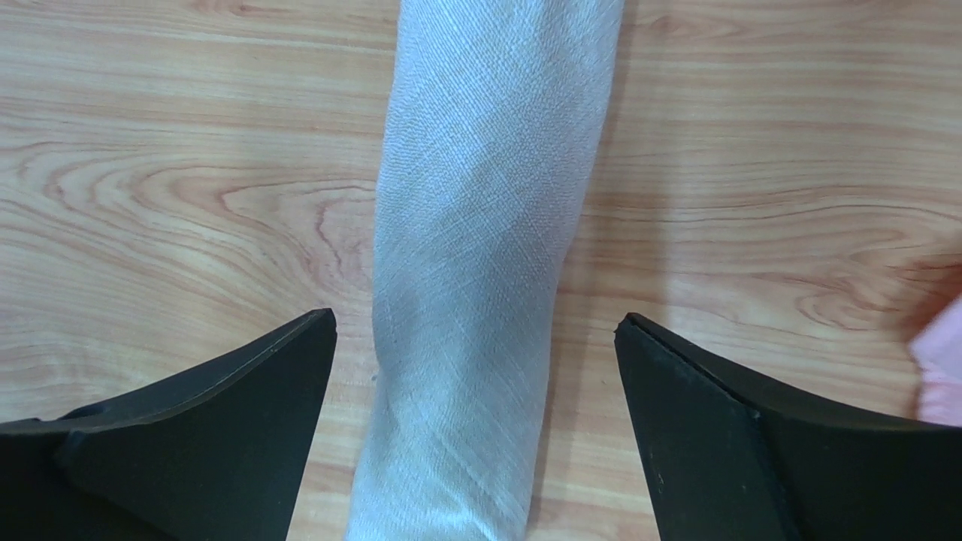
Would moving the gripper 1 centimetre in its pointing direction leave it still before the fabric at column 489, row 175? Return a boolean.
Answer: true
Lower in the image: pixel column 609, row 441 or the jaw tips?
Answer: pixel column 609, row 441
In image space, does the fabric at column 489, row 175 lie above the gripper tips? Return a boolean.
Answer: true
